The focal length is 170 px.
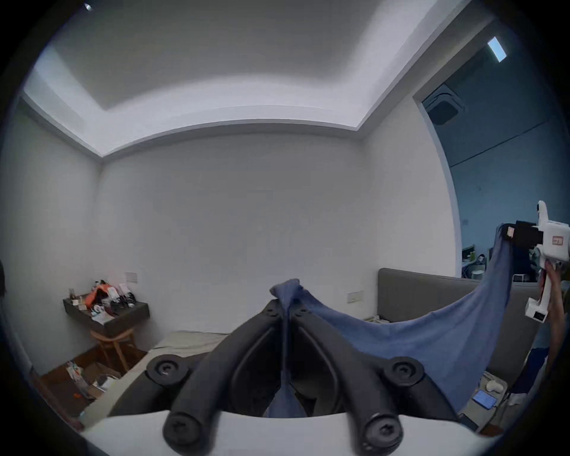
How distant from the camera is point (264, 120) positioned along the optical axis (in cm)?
134.2

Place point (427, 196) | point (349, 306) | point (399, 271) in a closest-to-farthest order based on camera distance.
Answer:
point (427, 196) → point (399, 271) → point (349, 306)

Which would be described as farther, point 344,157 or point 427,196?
point 344,157

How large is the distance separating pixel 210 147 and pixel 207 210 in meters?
0.63

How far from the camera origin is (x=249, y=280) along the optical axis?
1.34 m

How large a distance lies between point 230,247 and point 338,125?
154.7 centimetres

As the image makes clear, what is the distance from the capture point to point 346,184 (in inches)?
59.92

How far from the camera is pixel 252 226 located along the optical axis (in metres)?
1.38

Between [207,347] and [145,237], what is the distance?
1.14m

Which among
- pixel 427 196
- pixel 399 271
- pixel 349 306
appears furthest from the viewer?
pixel 349 306

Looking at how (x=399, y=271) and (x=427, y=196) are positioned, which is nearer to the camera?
(x=427, y=196)

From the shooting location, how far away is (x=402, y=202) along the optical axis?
117.1 cm

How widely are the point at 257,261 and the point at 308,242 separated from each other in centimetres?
45.2

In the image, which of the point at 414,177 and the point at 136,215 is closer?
the point at 414,177

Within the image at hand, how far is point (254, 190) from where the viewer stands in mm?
1414

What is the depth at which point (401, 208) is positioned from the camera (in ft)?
3.90

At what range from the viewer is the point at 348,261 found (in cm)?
145.0

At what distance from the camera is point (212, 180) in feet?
4.52

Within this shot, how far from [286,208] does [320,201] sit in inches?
12.19

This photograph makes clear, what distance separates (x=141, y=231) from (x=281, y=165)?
150.2 centimetres

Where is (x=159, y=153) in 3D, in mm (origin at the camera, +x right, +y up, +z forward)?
(-1316, 781, 1330)

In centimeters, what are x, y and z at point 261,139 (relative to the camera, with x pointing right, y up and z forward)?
(-22.6, 85.0, 146.6)

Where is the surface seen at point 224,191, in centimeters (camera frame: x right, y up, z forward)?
(-52.4, 31.9, 138.4)
